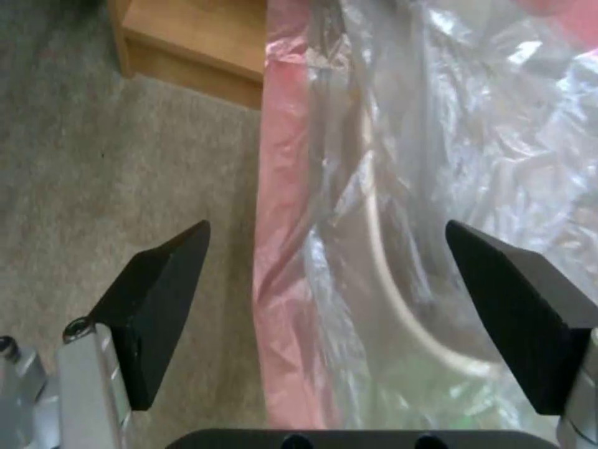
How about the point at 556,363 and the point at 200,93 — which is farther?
the point at 200,93

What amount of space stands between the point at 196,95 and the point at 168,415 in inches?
13.53

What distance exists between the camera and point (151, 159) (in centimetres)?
42.4

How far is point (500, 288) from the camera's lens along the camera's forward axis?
0.095 meters

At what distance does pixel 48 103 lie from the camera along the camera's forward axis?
0.411 m

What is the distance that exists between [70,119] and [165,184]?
0.144 meters

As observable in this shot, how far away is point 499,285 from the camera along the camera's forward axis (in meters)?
0.095

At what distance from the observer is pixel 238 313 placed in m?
0.391

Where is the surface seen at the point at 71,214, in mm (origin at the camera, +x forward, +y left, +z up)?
(374, 282, 10)

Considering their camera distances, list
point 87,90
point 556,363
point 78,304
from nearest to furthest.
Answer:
point 556,363, point 78,304, point 87,90

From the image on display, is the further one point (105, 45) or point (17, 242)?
point (105, 45)

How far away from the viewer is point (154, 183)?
1.362 feet

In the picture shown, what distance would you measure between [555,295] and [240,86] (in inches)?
17.84

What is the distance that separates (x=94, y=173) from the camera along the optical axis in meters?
0.398

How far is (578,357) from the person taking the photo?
7.1 centimetres

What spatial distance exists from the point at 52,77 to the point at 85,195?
0.152 meters

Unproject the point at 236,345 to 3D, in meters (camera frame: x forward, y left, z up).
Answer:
(0.378, 0.079, -0.111)

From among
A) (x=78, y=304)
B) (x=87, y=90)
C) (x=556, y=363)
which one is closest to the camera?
(x=556, y=363)

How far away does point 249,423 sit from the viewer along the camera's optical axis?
0.363 metres

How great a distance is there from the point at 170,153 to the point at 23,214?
176 mm

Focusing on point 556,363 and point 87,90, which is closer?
point 556,363

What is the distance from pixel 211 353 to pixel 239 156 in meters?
0.220

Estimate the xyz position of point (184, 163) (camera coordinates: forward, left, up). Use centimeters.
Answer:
(43.7, 16.5, 6.7)
